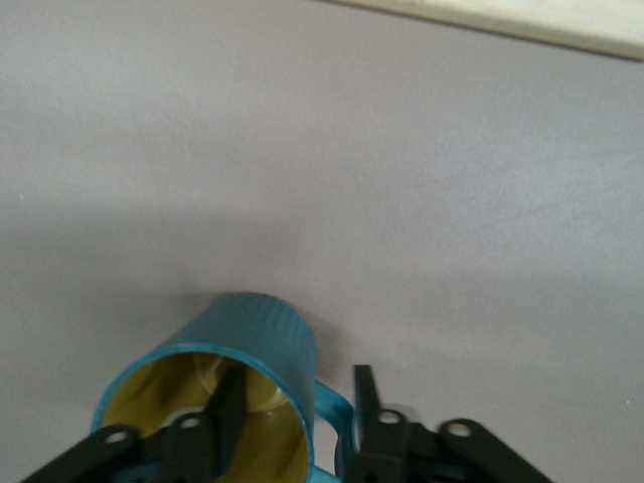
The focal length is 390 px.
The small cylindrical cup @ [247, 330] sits 167 millimetres from the camera.
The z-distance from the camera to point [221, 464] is 122 millimetres.
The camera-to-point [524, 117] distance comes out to 218 millimetres.
